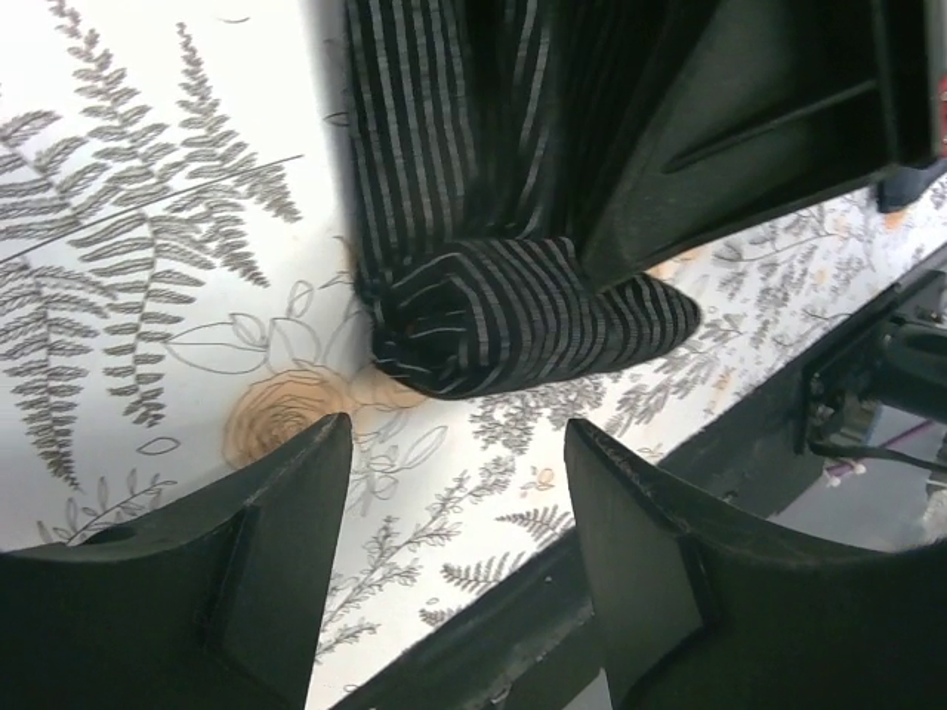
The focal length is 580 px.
Prompt: Which way should someone move the fern-print table cover near (182, 324) so it appears centred left-to-right in the photo, with the camera unchanged? Format: JSON
Response: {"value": "right"}

Prompt: Where the fabric near (465, 147) is the reference, is the fern-print table cover near (182, 324) right or left of it in the photo? Format: JSON
Response: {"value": "left"}

Prompt: Determine whether a 14 centimetres forward translation of the gripper leaves the fingertips short of the point level with the fabric near (465, 147). Format: JSON
Response: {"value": false}

Prompt: To get the fern-print table cover near (182, 324) onto the fabric near (465, 147), is the required image direction down or up? Format: JSON
Response: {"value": "up"}

